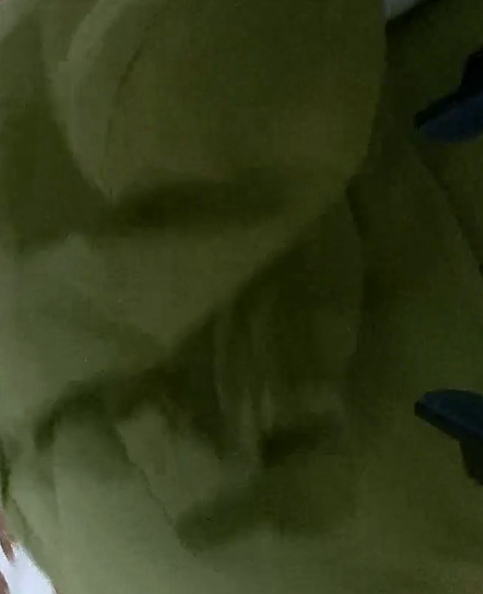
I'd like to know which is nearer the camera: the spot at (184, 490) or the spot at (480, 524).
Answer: the spot at (480, 524)
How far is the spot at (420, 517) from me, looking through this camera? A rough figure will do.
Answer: 18 centimeters
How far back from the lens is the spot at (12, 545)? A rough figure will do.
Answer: 33 centimeters
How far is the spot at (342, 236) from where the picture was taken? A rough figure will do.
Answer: 19 centimeters
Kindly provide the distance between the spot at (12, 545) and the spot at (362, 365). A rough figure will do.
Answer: 36 centimeters
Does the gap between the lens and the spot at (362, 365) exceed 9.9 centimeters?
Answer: yes
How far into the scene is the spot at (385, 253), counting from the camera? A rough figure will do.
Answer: 19 centimeters
